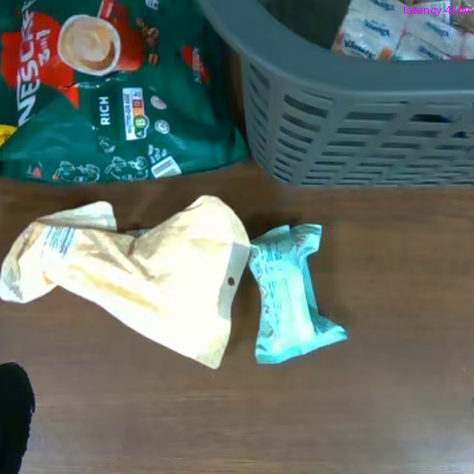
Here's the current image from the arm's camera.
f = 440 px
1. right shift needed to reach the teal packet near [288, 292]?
Yes
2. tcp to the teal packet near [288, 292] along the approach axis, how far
Approx. 24.5 cm.
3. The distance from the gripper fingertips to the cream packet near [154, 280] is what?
Close to 30.4 cm.
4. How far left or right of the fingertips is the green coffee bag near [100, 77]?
Should be 14.2 cm to the left.
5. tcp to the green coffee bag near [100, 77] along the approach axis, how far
I'd say 31.3 cm.
